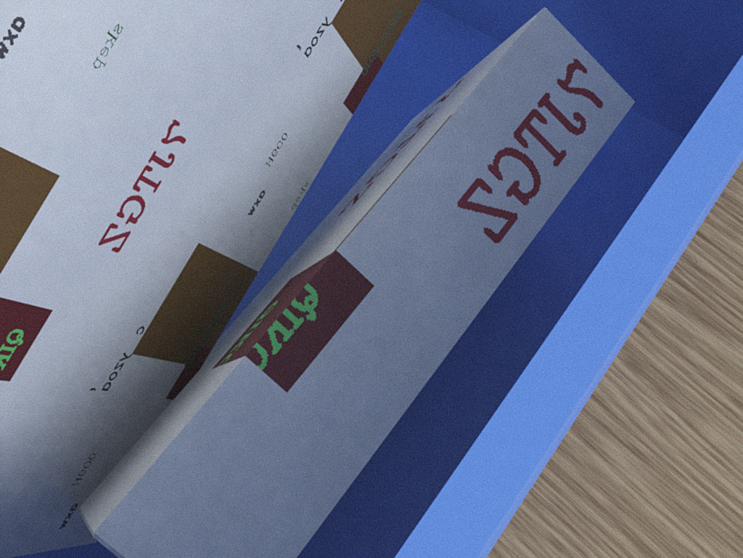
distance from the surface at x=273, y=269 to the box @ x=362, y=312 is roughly 11 cm
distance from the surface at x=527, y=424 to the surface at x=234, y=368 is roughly 10 cm
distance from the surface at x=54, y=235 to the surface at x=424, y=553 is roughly 11 cm
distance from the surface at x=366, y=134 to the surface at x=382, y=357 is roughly 15 cm
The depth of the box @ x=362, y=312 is 19 cm.
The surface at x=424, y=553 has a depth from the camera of 9 cm.
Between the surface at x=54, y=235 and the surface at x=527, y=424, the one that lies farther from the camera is the surface at x=54, y=235.
